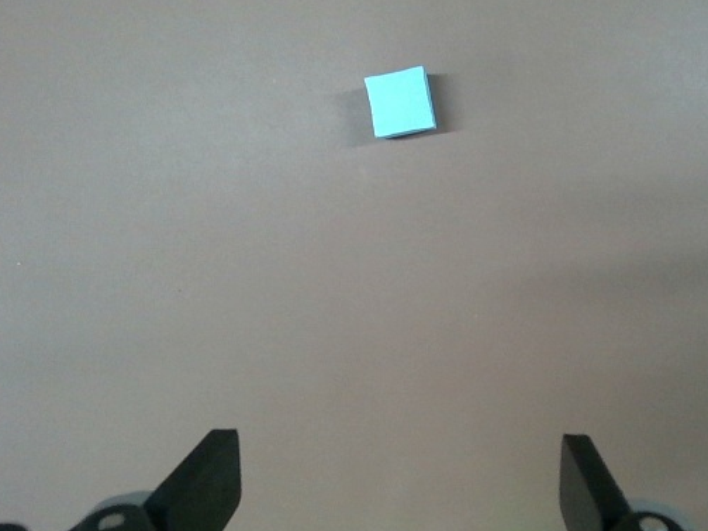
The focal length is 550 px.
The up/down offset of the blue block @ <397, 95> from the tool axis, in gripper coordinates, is 19.0 cm up.
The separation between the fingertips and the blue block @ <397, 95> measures 43.2 cm.
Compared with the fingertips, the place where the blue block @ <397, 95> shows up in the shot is higher.
